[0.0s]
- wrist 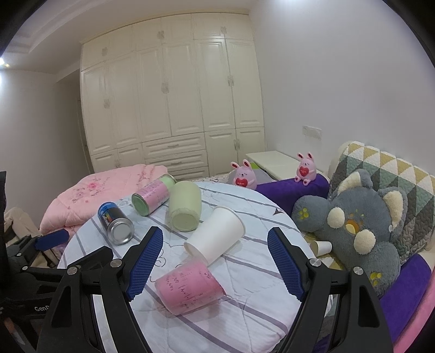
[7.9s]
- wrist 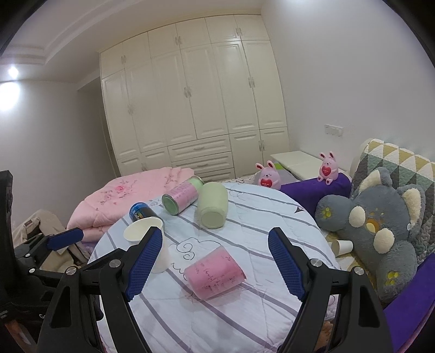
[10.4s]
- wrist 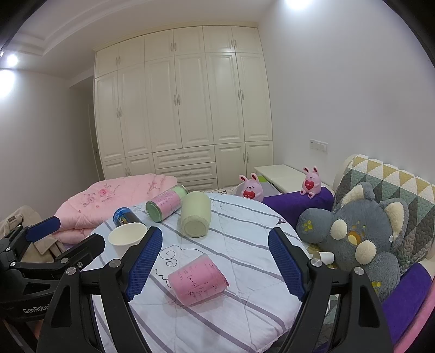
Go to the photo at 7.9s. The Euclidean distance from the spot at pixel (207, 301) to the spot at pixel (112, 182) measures 1597 millimetres.
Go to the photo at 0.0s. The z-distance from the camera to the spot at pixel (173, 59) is 1548 millimetres.
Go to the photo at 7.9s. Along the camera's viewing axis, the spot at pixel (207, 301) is 202 millimetres out.
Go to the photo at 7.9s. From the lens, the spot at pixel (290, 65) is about 1350 millimetres away.
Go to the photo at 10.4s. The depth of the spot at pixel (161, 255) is 316 millimetres.
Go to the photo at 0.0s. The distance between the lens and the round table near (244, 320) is 155 millimetres.
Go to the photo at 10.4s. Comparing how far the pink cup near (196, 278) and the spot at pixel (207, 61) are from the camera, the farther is the spot at pixel (207, 61).
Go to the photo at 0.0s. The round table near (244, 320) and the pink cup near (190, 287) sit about 82 millimetres from each other.
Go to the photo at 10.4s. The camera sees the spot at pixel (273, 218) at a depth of 411 millimetres.
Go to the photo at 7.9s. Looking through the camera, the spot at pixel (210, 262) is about 209 millimetres away.
